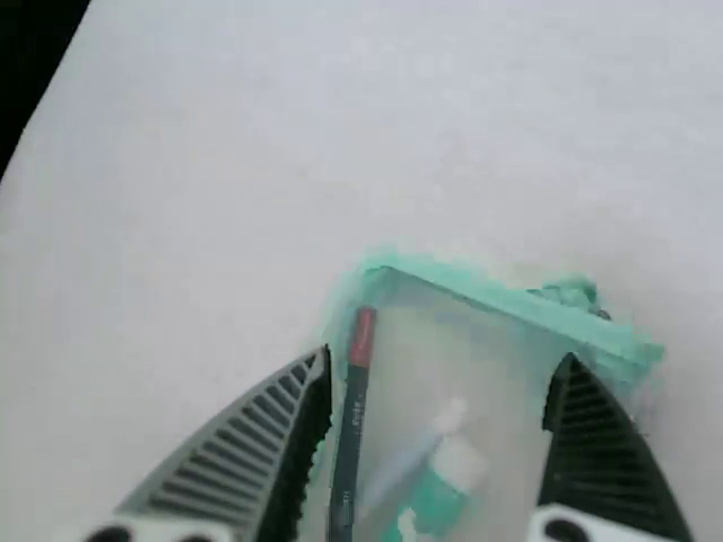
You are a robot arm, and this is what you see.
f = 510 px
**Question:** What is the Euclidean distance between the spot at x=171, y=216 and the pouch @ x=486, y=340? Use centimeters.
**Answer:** 16.8 cm.

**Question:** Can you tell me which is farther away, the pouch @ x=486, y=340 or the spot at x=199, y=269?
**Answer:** The spot at x=199, y=269.

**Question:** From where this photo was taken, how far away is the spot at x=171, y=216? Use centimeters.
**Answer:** 26.2 cm.

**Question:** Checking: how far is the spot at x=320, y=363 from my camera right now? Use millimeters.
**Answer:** 123 mm.

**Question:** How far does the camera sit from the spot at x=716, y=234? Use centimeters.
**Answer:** 18.7 cm.

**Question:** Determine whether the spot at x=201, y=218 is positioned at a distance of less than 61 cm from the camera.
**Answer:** Yes.

